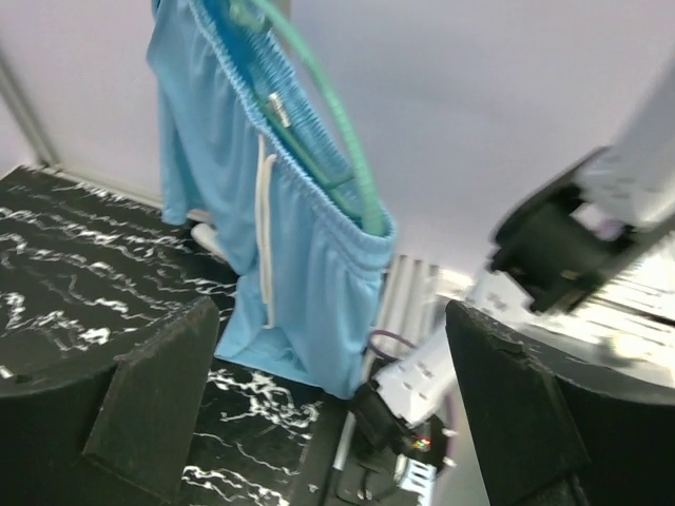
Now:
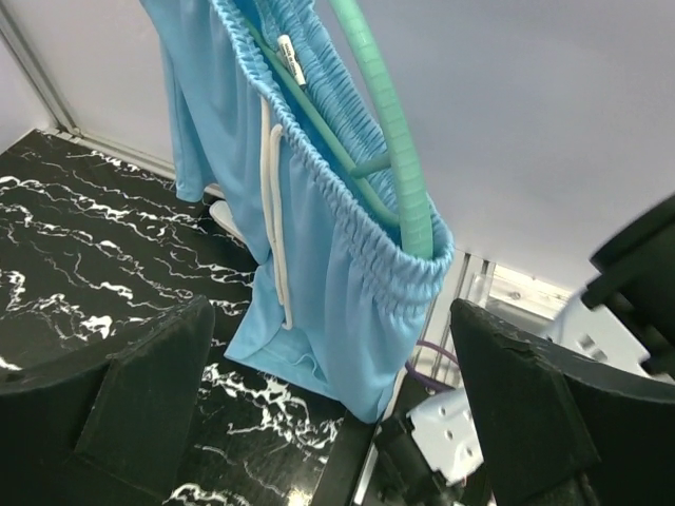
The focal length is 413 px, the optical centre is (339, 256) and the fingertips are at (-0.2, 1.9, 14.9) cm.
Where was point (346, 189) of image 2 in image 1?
[325, 194]
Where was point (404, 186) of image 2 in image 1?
[363, 188]
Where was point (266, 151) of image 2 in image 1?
[261, 174]
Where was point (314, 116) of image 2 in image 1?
[296, 148]
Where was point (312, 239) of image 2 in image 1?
[295, 241]
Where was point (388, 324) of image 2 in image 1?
[357, 287]
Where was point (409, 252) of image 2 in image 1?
[368, 232]
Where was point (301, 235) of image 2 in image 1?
[286, 238]
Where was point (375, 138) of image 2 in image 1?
[341, 162]
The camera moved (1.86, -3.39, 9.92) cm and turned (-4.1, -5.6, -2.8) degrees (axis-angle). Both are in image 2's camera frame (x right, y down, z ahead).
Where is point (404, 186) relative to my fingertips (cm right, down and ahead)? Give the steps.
Match in image 1: (363, 188)
Lens distortion: small
Without the rotation = (363, 188) rotated by (4.1, 5.6, 2.8) degrees = (409, 159)
Parallax in y = 159 − 186 = -27 px
Pixels from centre = 159 − 256 = -97 px
Depth = (focal length × move down − pixels from centre × move ahead) ÷ parallax = (413 × (-3.39) − (-97) × 9.92) ÷ (-27) = (-1400.07 − (-962.24)) ÷ (-27) = -437.83 ÷ (-27) = 16.2 cm
Right of the camera = (x − centre x) × depth ÷ focal length = (404 − 339) × 16.2 ÷ 413 = 2.5 cm
Down from the camera = (y − centre y) × depth ÷ focal length = (186 − 256) × 16.2 ÷ 413 = -2.7 cm
From the fingertips = (right, down, depth) − fingertips = (2.5, -2.7, 16.2) − (-0.2, 1.9, 14.9) = (2.7, -4.6, 1.3) cm
Would the fingertips close on that exact spot? no
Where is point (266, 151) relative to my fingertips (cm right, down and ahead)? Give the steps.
Match in image 1: (261, 174)
Lens distortion: small
Without the rotation = (261, 174) rotated by (4.1, 5.6, 2.8) degrees = (306, 141)
Parallax in x = 306 − 266 = 40 px
Pixels from centre = 306 − 339 = -33 px
Depth = (focal length × move right − pixels from centre × move ahead) ÷ parallax = (413 × 1.86 − (-33) × 9.92) ÷ 40 = (768.18 − (-327.36)) ÷ 40 = 1095.54 ÷ 40 = 27.4 cm
Right of the camera = (x − centre x) × depth ÷ focal length = (266 − 339) × 27.4 ÷ 413 = -4.8 cm
Down from the camera = (y − centre y) × depth ÷ focal length = (151 − 256) × 27.4 ÷ 413 = -7.0 cm
From the fingertips = (right, down, depth) − fingertips = (-4.8, -7.0, 27.4) − (-0.2, 1.9, 14.9) = (-4.6, -8.9, 12.5) cm
Would the fingertips close on that exact spot? no
